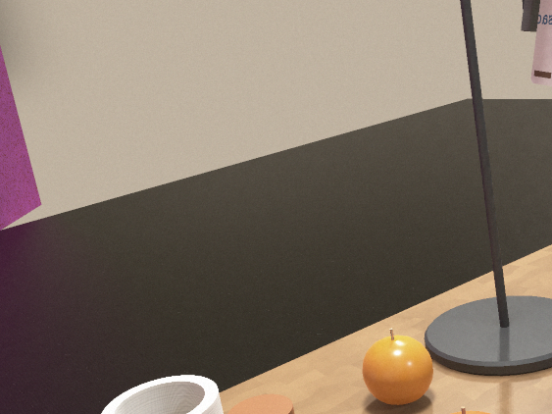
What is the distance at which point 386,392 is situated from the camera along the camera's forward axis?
0.68 m

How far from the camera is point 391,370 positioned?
0.67 meters

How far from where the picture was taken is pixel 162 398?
2.371 feet

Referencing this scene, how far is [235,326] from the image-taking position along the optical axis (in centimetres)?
271.2

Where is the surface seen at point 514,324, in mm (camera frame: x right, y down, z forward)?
(232, 114, 776)

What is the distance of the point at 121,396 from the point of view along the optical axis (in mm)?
709

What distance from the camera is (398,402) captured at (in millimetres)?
681

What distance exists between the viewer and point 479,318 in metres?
0.81

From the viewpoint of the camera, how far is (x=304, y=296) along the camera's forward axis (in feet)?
9.38

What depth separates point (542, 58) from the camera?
0.42 m
